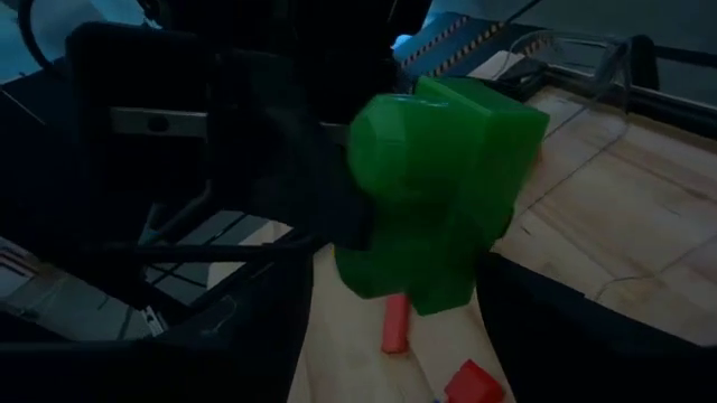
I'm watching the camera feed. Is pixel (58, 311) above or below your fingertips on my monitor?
Pixel (58, 311) appears below the fingertips in the picture.
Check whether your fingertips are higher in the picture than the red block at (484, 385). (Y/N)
Y.
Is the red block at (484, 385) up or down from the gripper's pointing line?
You'd move down.
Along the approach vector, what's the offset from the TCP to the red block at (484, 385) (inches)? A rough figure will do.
Around 5 inches forward.
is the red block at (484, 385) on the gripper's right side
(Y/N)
Y.
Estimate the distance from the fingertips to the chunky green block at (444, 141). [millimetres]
Around 43 millimetres, I'd say.
